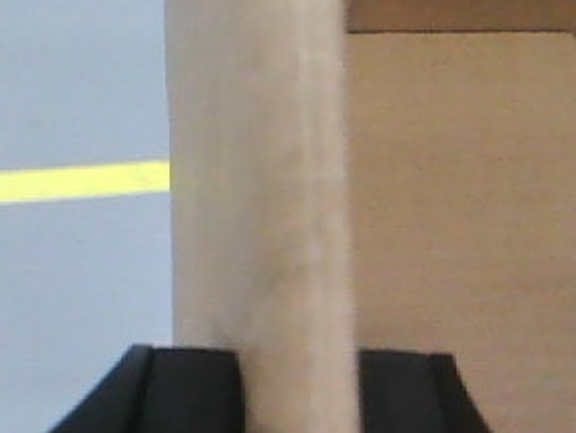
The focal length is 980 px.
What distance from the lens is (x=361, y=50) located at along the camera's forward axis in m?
0.35

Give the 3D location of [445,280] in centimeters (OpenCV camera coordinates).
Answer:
(5.3, 2.2, 33.4)

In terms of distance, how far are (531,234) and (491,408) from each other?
0.06 metres

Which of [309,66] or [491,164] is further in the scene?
[491,164]

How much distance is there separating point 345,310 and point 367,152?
256 millimetres

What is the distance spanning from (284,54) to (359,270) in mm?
243

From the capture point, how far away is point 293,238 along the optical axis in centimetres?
8.7

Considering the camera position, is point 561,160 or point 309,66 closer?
point 309,66

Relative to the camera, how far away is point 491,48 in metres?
0.36

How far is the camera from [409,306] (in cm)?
32.9

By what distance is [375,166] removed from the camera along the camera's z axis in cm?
33.8

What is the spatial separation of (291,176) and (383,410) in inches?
0.94

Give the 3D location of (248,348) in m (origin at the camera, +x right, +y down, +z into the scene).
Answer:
(-0.004, 0.013, 0.099)

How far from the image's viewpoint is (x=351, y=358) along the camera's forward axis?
0.09 meters

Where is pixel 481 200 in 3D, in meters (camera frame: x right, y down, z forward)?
(0.067, -0.006, 0.342)

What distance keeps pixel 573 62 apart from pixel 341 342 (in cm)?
30.7

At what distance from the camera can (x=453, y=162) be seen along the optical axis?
0.34 metres

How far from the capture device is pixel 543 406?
0.33 meters

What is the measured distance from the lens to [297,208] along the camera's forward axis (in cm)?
8.7
